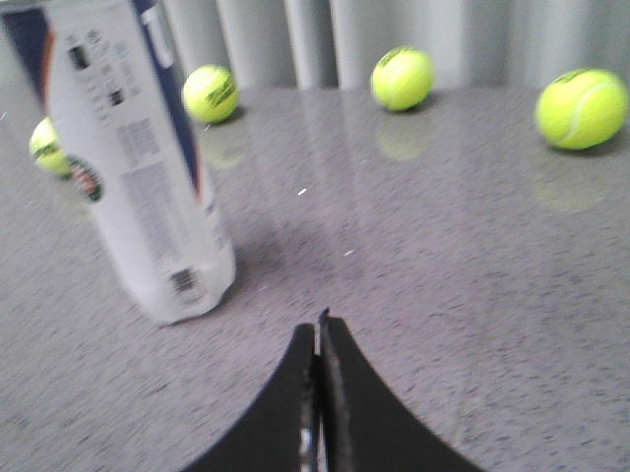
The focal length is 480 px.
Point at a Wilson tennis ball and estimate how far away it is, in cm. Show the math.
Location: (209, 92)
Endpoints: (210, 65), (210, 123)
Size in pixels = 123 − 65 = 58 px
True size ≈ 7.1 cm
Distance = focal length × true size ÷ size in pixels = 480 × 7.1 ÷ 58 = 58.8 cm
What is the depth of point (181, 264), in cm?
30.5
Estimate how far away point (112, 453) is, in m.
0.258
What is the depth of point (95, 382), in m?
0.302
